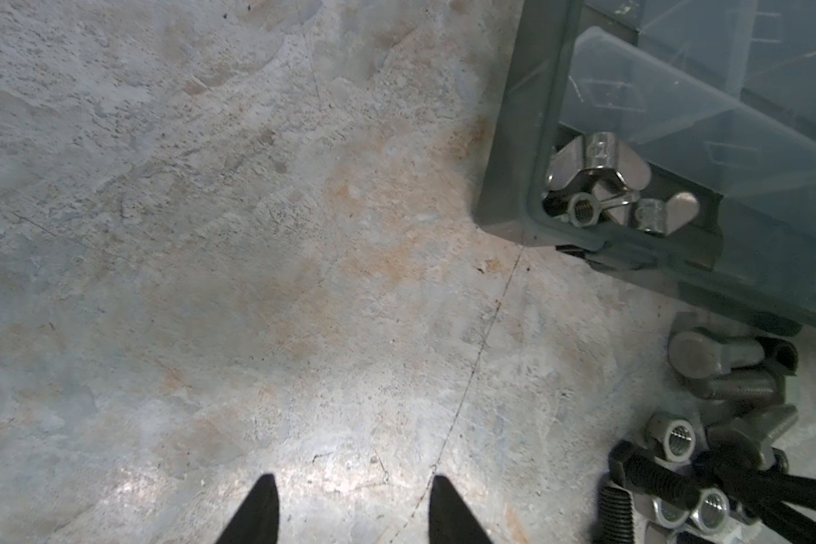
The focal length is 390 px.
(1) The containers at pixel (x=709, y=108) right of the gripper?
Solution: Yes
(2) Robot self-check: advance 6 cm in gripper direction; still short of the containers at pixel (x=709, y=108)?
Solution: Yes
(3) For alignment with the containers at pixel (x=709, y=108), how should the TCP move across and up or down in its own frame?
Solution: Right 14.8 cm, up 6.9 cm
